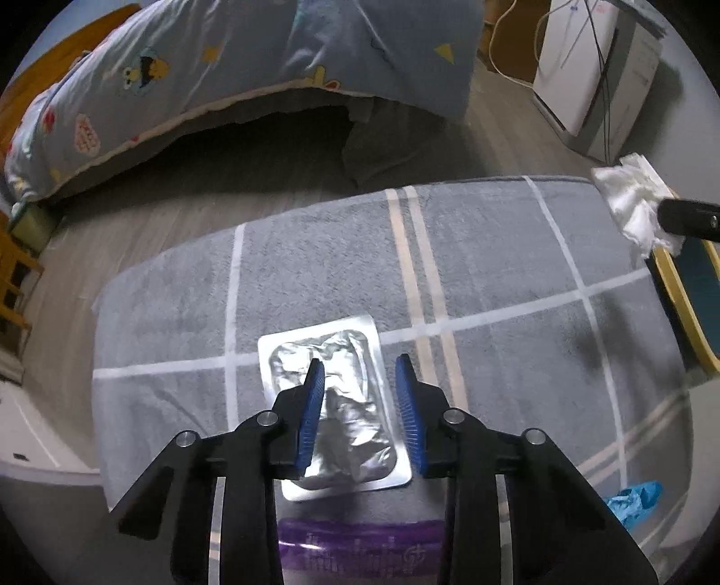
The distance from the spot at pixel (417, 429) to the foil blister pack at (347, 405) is 2.8 inches.
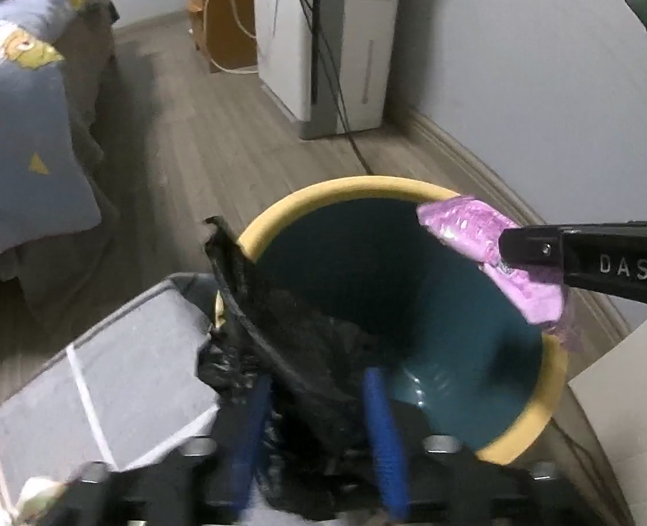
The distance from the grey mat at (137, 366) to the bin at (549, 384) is 11.3 inches.
